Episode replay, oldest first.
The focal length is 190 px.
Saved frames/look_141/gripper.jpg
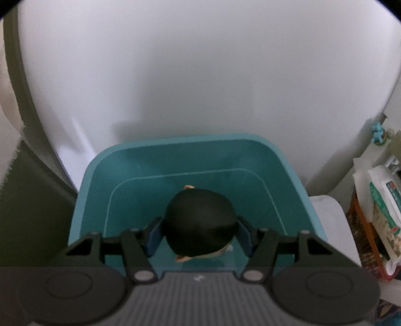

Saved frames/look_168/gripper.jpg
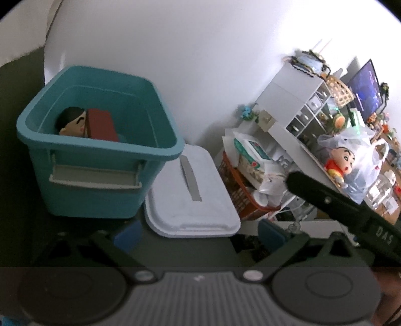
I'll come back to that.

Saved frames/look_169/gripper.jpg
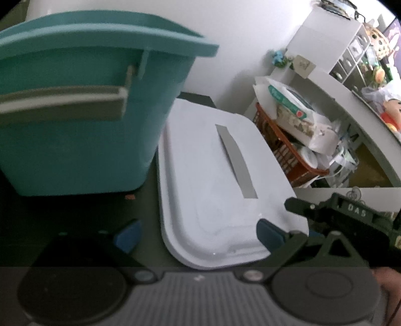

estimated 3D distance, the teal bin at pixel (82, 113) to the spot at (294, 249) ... 0.11 m
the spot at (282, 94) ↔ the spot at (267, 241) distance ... 0.33 m
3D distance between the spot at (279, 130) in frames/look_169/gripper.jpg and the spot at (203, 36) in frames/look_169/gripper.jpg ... 0.29 m
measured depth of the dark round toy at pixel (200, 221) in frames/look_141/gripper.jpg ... 0.12 m
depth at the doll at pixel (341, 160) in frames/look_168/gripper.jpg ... 0.34 m
